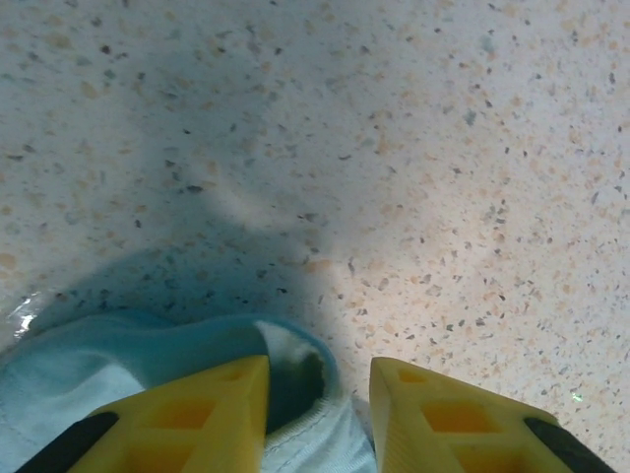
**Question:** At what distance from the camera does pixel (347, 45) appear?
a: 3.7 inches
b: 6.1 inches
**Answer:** a

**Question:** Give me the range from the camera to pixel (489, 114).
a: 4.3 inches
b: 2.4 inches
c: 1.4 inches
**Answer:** a

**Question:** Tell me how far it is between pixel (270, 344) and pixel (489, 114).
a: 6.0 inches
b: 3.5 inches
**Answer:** b

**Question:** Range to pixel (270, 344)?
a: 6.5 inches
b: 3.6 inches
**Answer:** b

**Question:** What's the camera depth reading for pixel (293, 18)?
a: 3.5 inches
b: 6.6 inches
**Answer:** a

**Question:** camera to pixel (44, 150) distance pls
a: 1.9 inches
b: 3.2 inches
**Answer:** b

